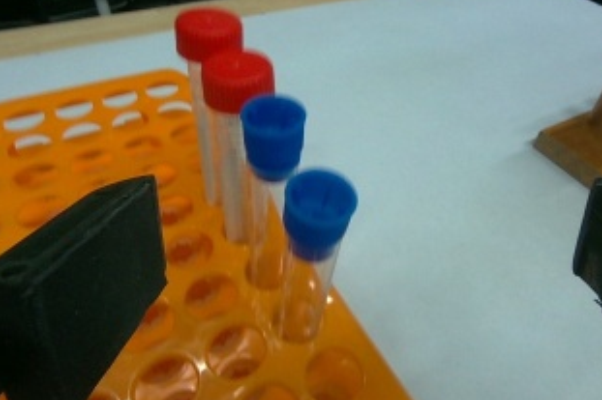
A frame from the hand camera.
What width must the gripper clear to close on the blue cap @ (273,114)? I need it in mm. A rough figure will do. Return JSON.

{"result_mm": 14}

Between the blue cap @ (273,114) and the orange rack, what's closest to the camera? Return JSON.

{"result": "blue cap"}

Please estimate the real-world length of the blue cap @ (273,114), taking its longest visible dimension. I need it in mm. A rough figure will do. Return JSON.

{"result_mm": 22}

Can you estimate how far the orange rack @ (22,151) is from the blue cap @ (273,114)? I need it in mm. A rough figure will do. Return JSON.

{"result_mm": 159}

